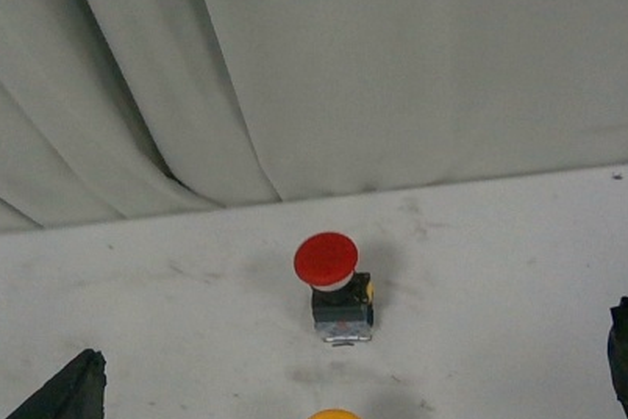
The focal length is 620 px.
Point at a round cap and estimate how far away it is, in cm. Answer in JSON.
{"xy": [325, 258], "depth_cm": 36.2}
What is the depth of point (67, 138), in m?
0.437
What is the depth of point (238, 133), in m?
0.432
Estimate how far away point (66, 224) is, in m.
0.551
